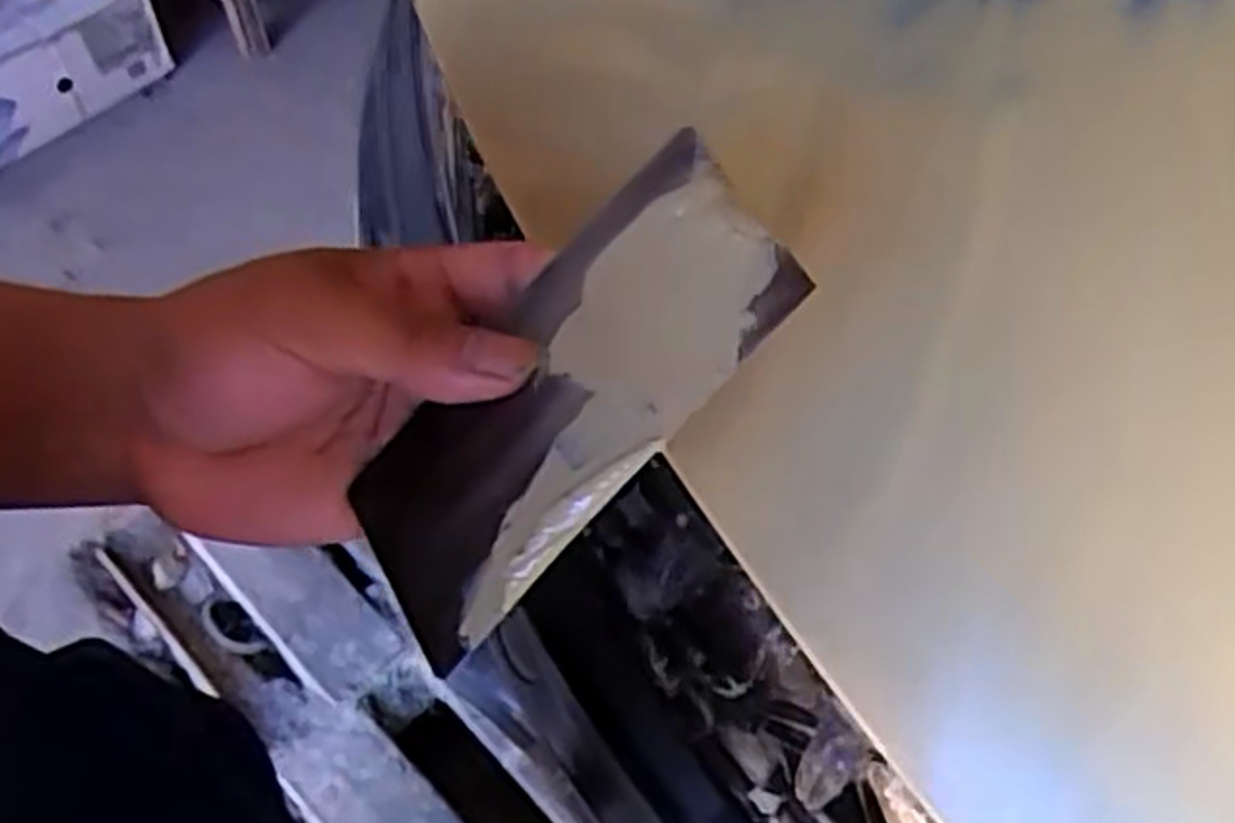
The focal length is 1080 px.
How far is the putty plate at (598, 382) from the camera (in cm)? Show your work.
Edges: (744, 209), (392, 585)
True size ≈ 13.2 cm
Apparent size = sqrt((744 - 392)^2 + (585 - 209)^2) = 515 px
Depth = focal length * true size / apparent size = 1080 * 13.2 / 515 = 27.7 cm
